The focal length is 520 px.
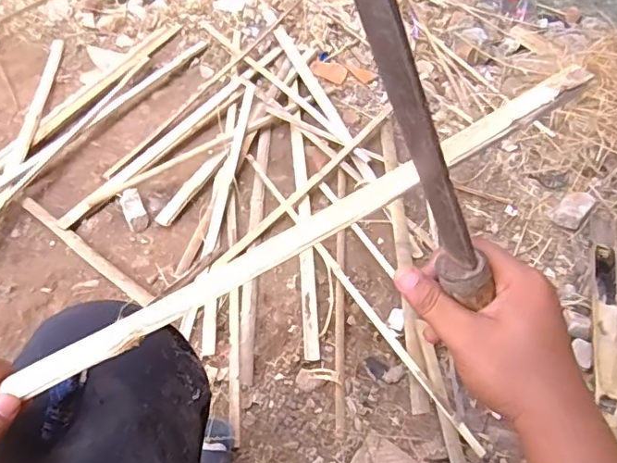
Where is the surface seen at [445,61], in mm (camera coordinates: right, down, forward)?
(401, -497, 1508)

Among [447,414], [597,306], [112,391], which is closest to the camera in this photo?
[112,391]

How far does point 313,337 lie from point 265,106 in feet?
2.046

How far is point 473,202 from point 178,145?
0.719 meters

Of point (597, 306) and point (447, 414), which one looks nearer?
point (447, 414)

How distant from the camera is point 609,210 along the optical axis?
120.4cm

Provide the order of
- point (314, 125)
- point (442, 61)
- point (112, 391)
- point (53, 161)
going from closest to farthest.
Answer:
1. point (112, 391)
2. point (53, 161)
3. point (314, 125)
4. point (442, 61)

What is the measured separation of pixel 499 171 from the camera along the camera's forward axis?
4.284 feet

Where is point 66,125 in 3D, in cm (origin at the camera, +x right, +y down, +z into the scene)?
(-57.9, -25.3, 124.3)

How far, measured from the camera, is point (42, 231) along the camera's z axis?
1064 mm

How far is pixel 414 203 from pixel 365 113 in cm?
32.8

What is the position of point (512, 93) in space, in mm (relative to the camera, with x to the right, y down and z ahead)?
(573, -387, 1442)

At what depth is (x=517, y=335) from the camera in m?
0.302

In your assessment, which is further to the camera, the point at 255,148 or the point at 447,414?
the point at 255,148

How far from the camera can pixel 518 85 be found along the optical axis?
1444 millimetres

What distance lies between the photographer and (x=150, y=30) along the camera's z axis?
1.545m

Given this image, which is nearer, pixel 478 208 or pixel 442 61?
pixel 478 208

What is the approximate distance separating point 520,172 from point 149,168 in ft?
2.985

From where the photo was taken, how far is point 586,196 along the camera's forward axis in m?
1.185

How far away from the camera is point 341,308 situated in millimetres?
996

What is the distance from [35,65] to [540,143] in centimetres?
138.2

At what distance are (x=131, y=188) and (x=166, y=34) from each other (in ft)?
2.111

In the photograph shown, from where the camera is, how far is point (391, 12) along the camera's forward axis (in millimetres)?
236
